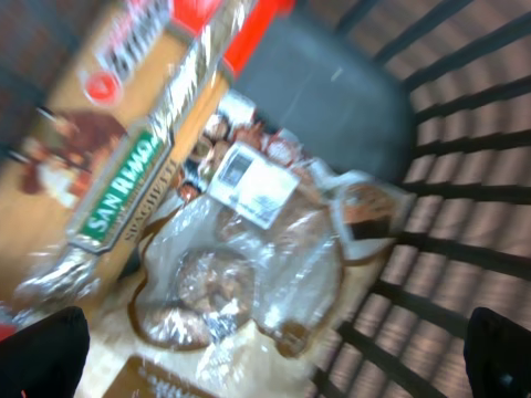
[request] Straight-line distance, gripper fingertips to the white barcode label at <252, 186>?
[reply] 0.148m
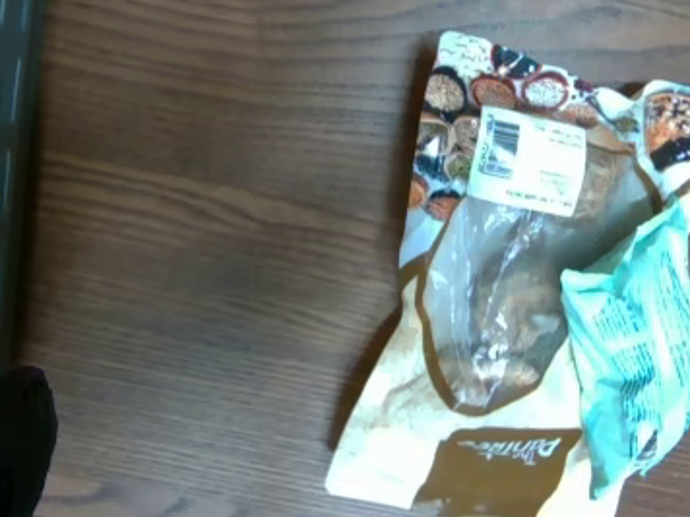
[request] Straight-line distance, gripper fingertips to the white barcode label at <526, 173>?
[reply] 0.195m
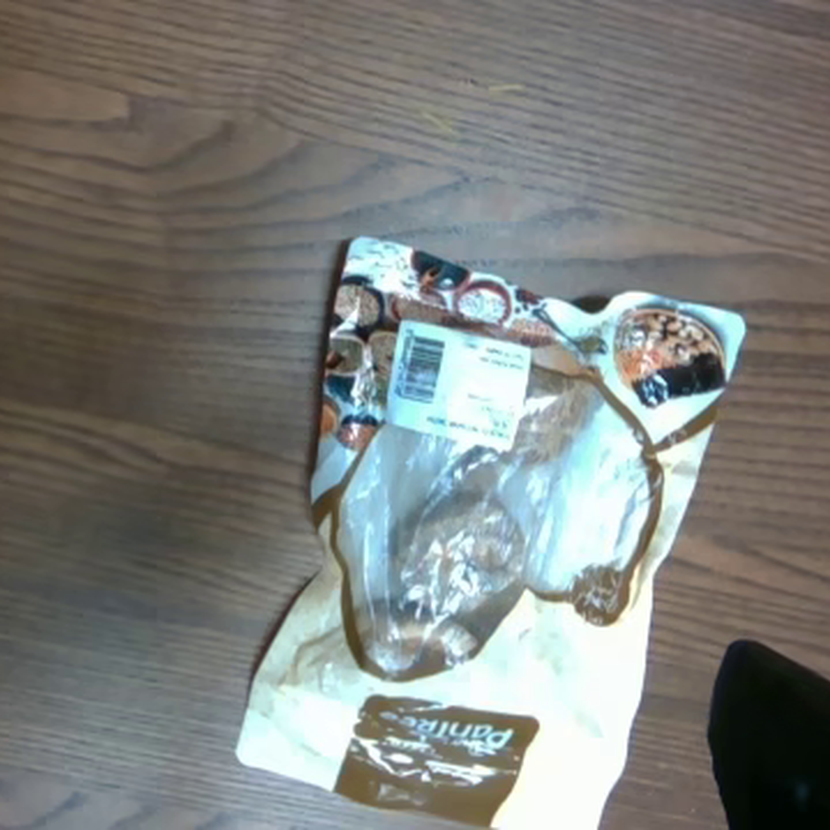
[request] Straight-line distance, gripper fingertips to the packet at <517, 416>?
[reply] 0.201m
